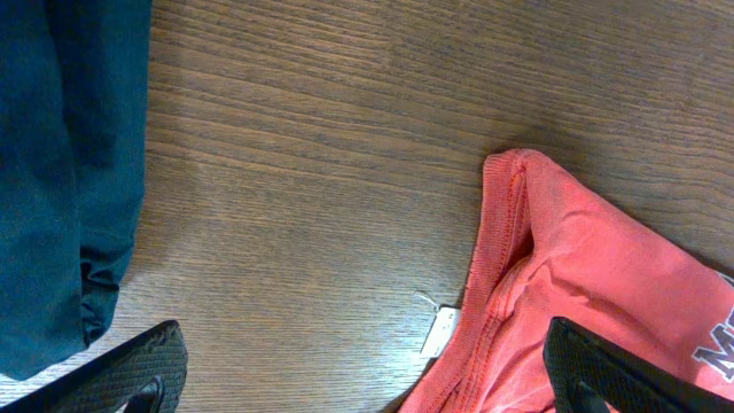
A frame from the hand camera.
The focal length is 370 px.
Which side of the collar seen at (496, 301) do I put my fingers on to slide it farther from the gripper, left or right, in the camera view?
left
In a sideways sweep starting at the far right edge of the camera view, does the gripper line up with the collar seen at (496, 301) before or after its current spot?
before
